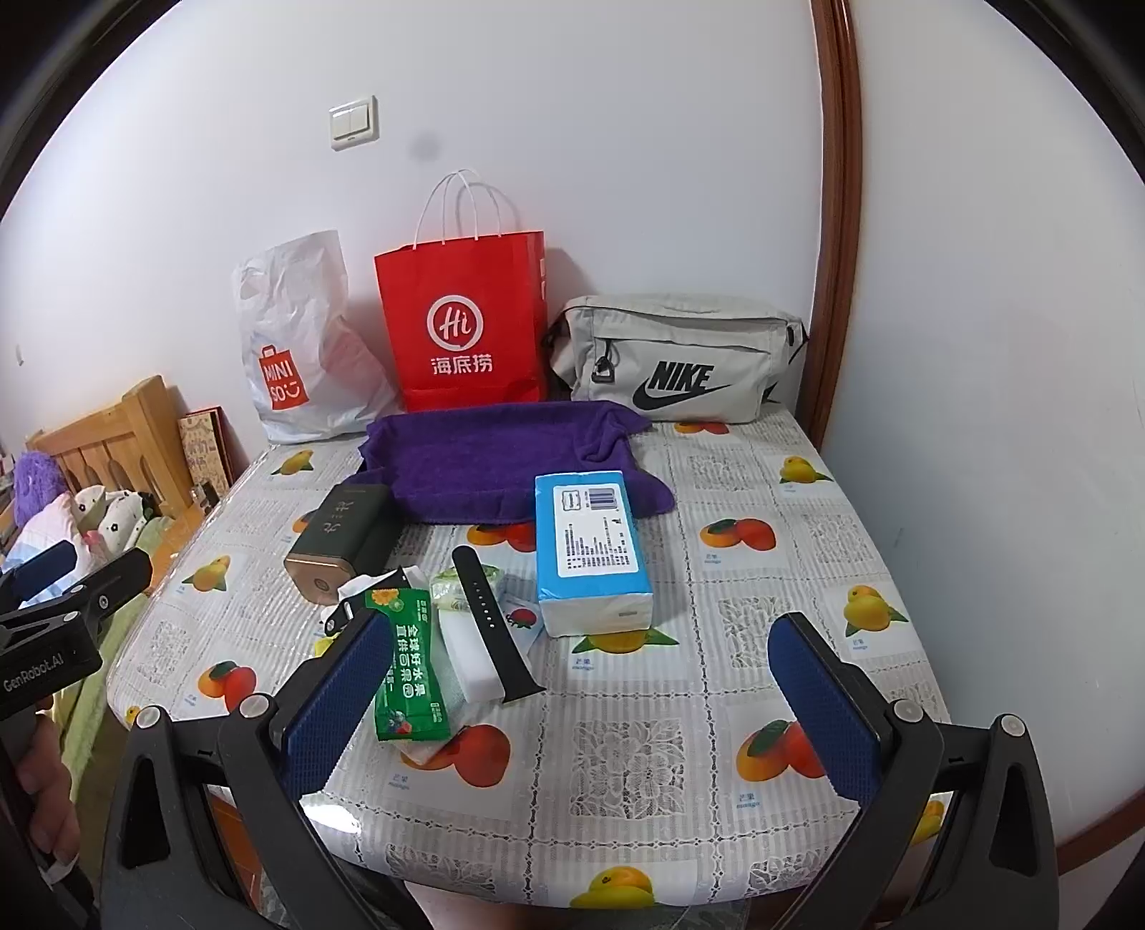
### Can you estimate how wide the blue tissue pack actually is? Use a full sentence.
A gripper closing on the blue tissue pack needs an opening of about 8.6 centimetres.

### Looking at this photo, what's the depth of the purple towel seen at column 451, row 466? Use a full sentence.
The purple towel seen at column 451, row 466 has a depth from the camera of 55.8 centimetres.

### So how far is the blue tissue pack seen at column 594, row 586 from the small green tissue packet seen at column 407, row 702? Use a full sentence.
distance from the blue tissue pack seen at column 594, row 586 to the small green tissue packet seen at column 407, row 702 is roughly 16.9 centimetres

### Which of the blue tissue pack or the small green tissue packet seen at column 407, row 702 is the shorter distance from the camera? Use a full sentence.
Between the blue tissue pack and the small green tissue packet seen at column 407, row 702, the one that comes first in depth is the small green tissue packet.

